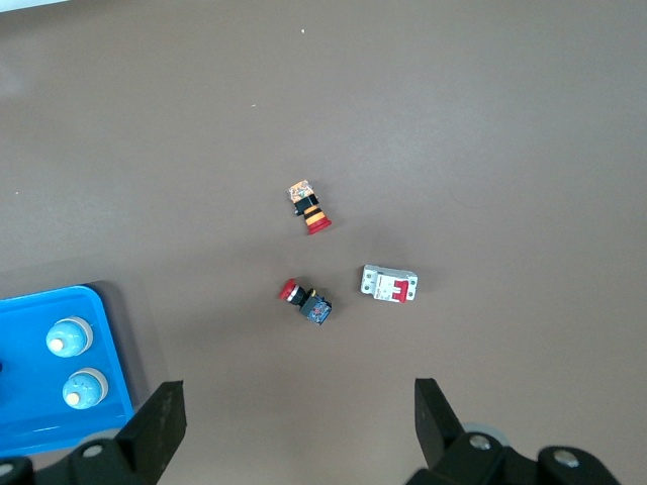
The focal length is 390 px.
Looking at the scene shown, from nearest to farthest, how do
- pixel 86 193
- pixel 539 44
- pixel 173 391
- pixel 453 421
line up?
pixel 453 421, pixel 173 391, pixel 539 44, pixel 86 193

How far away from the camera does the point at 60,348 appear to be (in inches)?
23.55

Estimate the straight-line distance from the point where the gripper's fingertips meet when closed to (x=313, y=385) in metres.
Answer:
0.508

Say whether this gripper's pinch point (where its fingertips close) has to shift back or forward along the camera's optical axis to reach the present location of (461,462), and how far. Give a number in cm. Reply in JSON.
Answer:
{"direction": "back", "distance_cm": 6.7}

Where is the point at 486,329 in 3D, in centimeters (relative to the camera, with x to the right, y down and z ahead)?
(25.3, 13.5, 61.3)

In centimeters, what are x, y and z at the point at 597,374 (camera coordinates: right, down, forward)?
(43.2, 20.7, 61.4)

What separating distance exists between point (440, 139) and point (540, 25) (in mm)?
206

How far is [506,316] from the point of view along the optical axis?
60.8cm

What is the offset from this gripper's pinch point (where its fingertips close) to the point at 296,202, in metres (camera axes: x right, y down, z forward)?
(-0.032, -0.121, 0.411)

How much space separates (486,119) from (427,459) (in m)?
0.543

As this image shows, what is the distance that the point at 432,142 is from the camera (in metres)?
0.577

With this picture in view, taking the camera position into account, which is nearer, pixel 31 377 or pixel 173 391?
pixel 173 391

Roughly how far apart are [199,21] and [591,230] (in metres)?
0.660

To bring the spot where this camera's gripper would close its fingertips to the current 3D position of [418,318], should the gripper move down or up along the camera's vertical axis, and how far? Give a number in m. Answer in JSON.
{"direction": "down", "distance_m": 0.058}

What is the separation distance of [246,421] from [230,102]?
517 mm

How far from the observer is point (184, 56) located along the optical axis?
577mm

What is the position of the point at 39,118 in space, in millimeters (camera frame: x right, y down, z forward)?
(-443, -195, 601)

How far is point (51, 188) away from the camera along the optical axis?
2.020 ft

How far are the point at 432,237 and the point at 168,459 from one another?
0.518 m

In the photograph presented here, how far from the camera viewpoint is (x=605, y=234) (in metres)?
0.583

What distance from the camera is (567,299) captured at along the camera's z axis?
599 millimetres

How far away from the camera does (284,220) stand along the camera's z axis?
1.984 feet

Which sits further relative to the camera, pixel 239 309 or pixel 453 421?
pixel 239 309

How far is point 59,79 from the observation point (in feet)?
1.939

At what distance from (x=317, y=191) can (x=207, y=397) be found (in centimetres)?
39.0

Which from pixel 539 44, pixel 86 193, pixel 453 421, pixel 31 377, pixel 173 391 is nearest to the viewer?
pixel 453 421
